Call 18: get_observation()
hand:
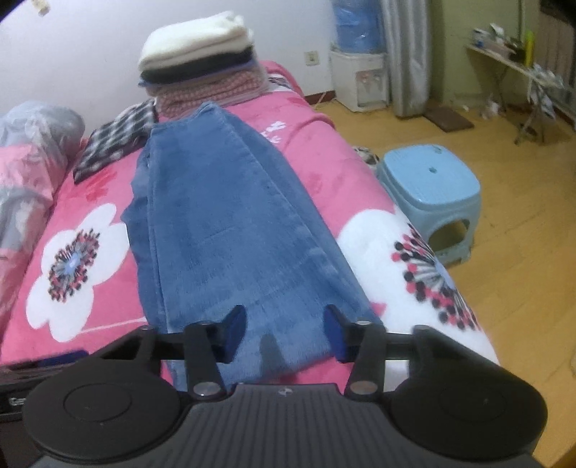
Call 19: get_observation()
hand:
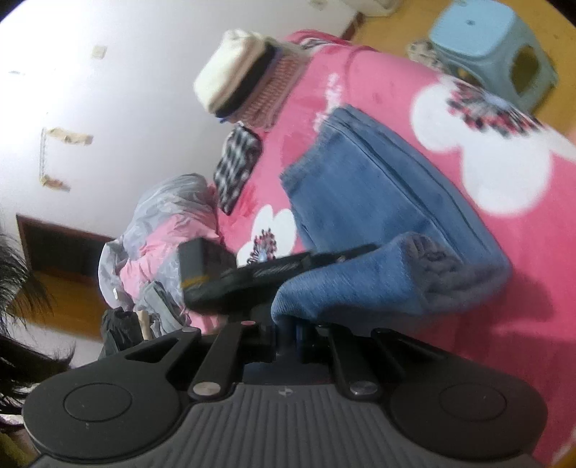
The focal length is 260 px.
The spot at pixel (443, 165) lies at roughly 22.7 cm from the camera.
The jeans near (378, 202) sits 28.6 cm from the camera.
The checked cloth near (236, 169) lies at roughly 73.2 cm from the camera.
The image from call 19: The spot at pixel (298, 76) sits 55.9 cm from the camera.
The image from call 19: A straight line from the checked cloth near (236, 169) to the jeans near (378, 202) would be 53.5 cm long.
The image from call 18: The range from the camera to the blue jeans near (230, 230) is 25.5 cm.
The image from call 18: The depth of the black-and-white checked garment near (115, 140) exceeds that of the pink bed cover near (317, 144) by 15.4 cm.
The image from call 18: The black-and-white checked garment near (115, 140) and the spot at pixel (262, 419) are 65.8 cm apart.
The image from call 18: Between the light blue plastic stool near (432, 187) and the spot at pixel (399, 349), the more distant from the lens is the light blue plastic stool near (432, 187).
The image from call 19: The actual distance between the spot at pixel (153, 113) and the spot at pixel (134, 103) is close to 14.0 cm.
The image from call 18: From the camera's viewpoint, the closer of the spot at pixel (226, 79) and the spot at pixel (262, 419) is the spot at pixel (262, 419).
